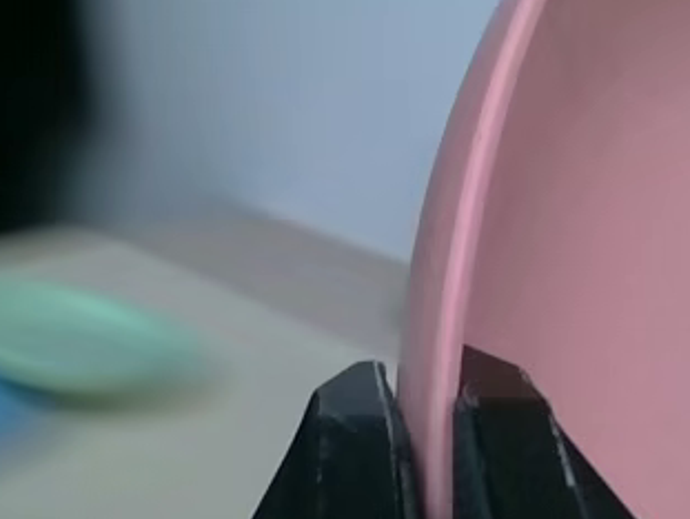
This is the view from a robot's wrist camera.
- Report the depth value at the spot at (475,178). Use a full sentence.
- Relative to the camera, the spot at (475,178) sits at a depth of 7.8 cm.
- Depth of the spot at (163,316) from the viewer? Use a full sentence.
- The camera sees the spot at (163,316) at a depth of 74.0 cm.
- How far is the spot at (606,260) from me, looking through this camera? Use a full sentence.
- The spot at (606,260) lies at roughly 12.6 cm from the camera.
